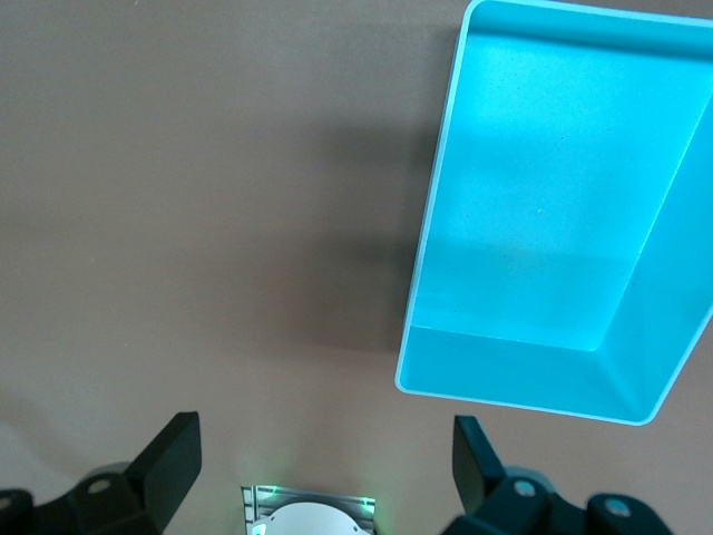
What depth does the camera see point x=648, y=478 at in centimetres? 56.0 centimeters
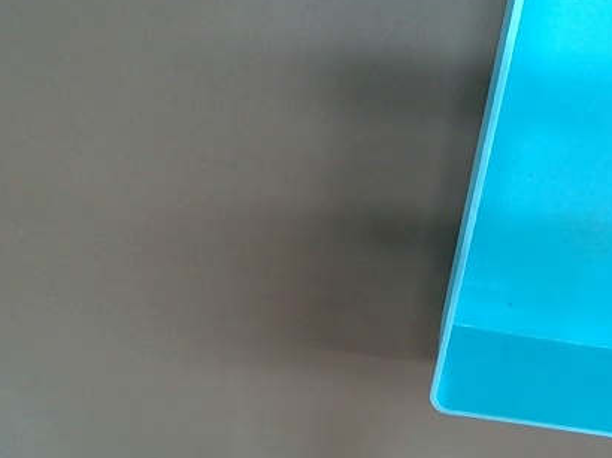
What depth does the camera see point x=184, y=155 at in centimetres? 45.5 centimeters
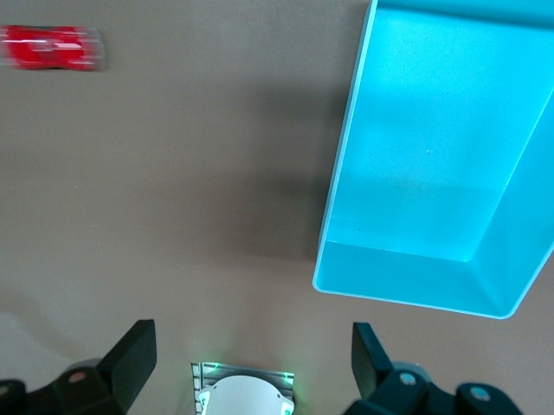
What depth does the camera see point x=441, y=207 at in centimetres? 44.7 centimeters
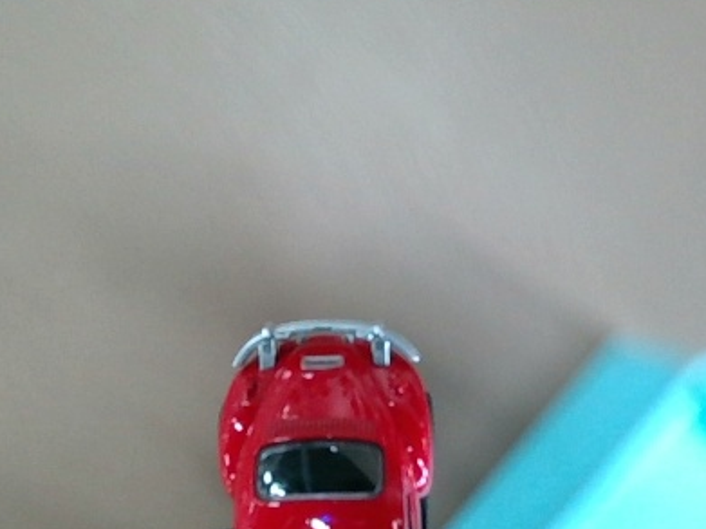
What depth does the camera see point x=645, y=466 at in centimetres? 35.6 centimeters
